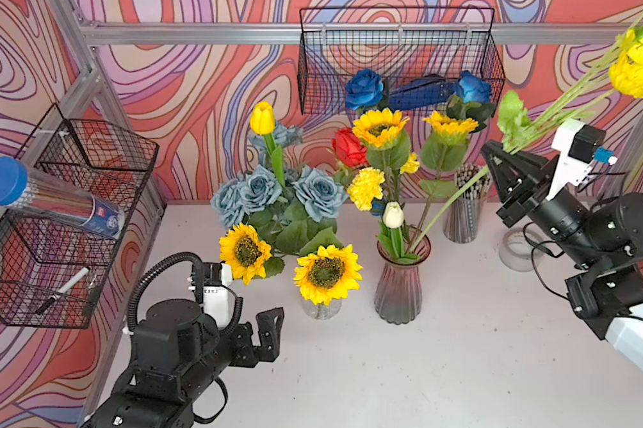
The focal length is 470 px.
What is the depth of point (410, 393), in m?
0.91
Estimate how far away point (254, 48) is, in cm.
95.8
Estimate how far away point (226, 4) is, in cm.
89.1
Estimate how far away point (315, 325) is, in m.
1.00
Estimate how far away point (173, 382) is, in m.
0.49
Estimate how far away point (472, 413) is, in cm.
88.1
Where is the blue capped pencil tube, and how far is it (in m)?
(12, 183), 0.624 m
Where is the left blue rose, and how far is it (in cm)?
(364, 89), 75.5 cm
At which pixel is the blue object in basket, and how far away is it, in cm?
(430, 90), 91.7 cm
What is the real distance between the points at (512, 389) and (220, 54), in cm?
89.3
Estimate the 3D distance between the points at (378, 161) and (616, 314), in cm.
41.1
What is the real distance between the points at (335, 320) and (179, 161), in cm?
56.4
